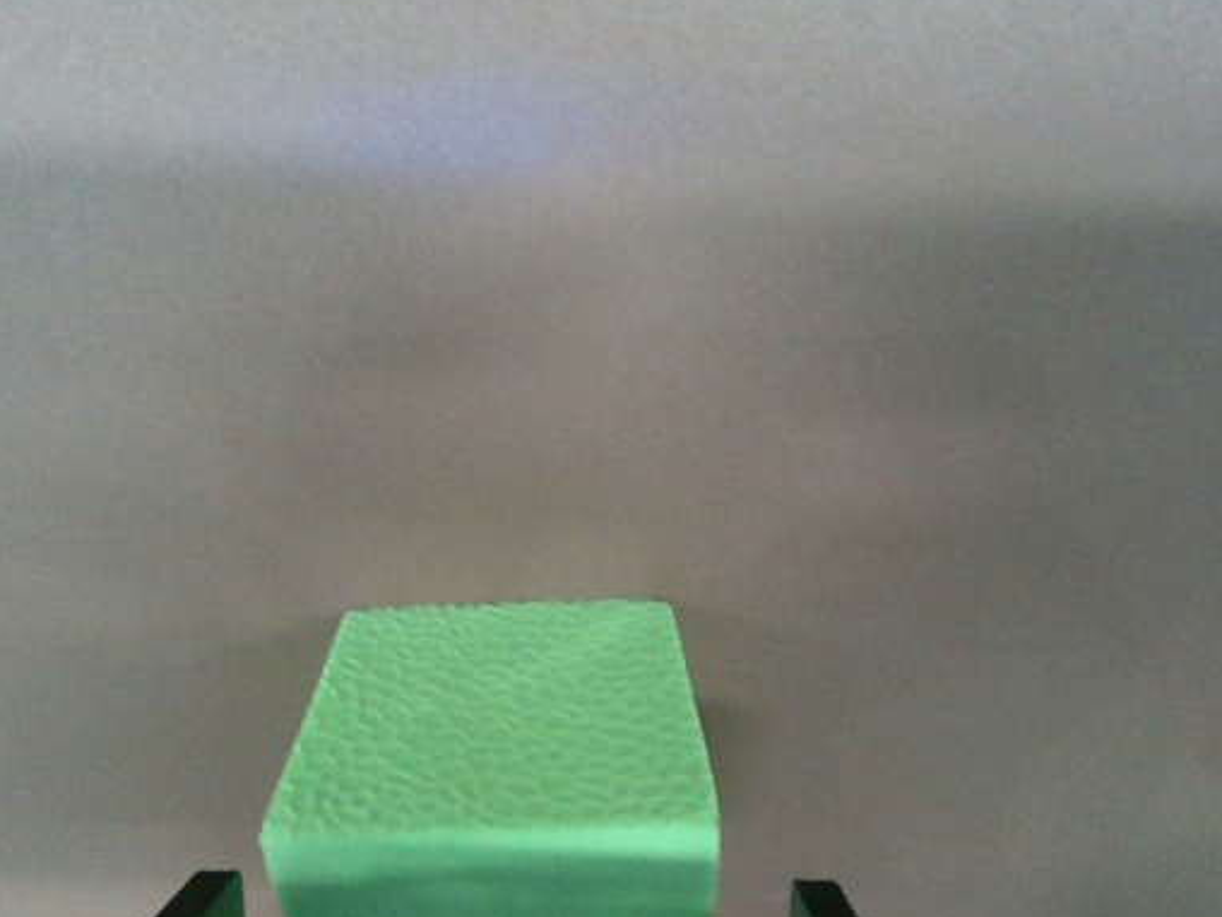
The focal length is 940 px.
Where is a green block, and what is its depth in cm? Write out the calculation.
Pixel: (491, 829)
Opposite edges: (266, 852), (718, 846)
Span in the image = sqrt((718 - 266)^2 + (852 - 846)^2) = 452 px
True span: about 5.5 cm
Distance from the camera = focal length * true span / span in the image = 940 * 5.5 / 452 = 11.4 cm
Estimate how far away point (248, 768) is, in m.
0.186
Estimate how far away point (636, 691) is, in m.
0.138
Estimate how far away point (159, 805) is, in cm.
19.0
